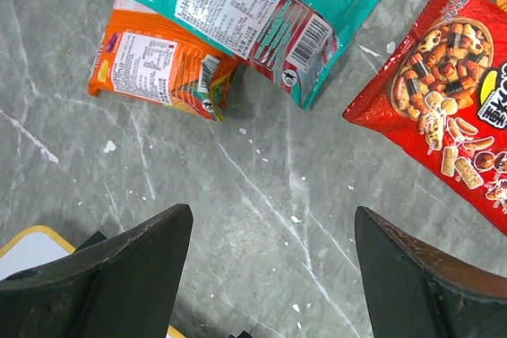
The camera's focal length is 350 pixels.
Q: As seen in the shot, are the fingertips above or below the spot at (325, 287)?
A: Above.
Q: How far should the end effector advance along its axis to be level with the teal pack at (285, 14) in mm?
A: 152 millimeters.
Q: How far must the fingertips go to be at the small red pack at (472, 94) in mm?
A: 140 millimeters.
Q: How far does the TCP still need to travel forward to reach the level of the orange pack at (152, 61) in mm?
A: 150 millimeters.
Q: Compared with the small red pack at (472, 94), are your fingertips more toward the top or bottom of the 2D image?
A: Bottom.
